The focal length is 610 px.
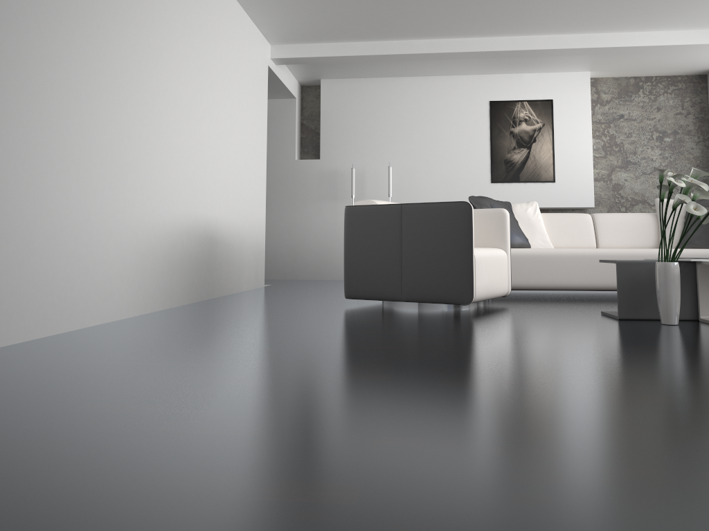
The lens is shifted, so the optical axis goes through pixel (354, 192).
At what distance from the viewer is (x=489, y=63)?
276 inches

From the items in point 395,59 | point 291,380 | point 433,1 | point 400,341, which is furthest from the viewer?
point 395,59

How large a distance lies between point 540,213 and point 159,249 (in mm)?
3323

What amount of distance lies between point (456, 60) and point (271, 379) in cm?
569

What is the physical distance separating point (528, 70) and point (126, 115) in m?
5.28

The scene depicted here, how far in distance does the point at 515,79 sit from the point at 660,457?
6697 millimetres

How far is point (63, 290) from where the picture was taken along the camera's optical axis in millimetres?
2693

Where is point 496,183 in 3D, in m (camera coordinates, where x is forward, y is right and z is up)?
(7.29, 1.69, 0.11)

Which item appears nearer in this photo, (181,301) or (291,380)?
(291,380)

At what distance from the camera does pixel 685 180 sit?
2981 mm

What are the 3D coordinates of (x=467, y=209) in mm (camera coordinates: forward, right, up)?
(3601, 669, -103)

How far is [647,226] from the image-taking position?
210 inches

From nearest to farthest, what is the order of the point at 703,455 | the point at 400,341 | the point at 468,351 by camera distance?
the point at 703,455, the point at 468,351, the point at 400,341

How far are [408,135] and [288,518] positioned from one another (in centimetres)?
676

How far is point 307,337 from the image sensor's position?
2.58 metres

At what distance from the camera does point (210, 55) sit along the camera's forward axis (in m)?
4.59

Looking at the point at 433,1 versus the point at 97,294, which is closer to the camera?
the point at 97,294

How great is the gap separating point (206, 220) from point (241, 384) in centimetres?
292

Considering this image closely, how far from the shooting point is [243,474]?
100 centimetres

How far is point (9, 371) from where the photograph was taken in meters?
1.84

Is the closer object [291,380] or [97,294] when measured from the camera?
[291,380]

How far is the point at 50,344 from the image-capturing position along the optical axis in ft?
7.74

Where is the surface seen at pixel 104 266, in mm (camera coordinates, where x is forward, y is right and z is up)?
(3043, -1246, -370)
